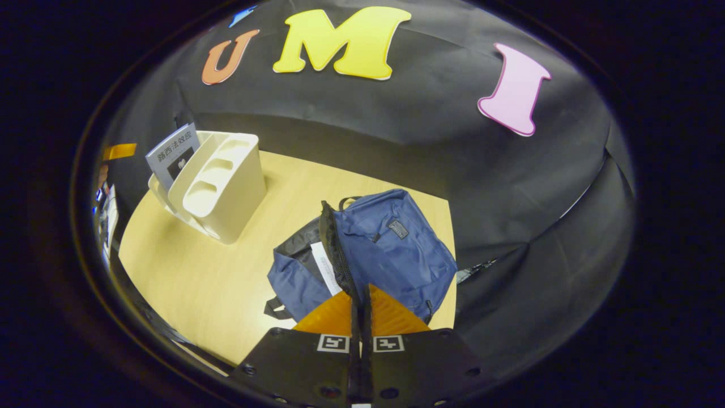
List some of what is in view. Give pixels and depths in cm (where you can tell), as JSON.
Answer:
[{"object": "grey-covered book", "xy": [173, 153]}, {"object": "counter", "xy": [215, 278], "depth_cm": 31.8}, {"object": "bookshelf", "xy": [221, 182], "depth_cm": 29.3}, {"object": "pale book", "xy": [325, 266]}, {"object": "schoolbag", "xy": [396, 249], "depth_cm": 36.0}]

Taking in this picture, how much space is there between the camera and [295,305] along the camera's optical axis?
0.292m

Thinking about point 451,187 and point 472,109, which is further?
point 451,187

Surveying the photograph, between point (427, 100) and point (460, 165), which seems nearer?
point (427, 100)

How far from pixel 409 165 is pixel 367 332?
1.601ft

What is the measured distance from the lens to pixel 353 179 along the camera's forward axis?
565mm

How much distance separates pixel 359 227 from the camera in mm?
379

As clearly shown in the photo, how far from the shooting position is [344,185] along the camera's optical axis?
54.6cm

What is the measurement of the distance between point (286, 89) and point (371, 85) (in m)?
0.233

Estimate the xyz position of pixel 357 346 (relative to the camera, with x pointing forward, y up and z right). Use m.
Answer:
(0.068, -0.066, -0.001)

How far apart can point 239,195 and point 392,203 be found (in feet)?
1.105

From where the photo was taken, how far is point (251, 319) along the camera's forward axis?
291mm

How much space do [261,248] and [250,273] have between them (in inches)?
2.96

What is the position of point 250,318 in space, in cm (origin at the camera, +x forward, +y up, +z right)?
(29.1, -23.3, -23.0)

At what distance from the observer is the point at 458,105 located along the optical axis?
28.1cm

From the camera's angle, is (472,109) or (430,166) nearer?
(472,109)

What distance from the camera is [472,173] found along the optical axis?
420 mm

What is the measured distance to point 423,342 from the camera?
0.064 meters
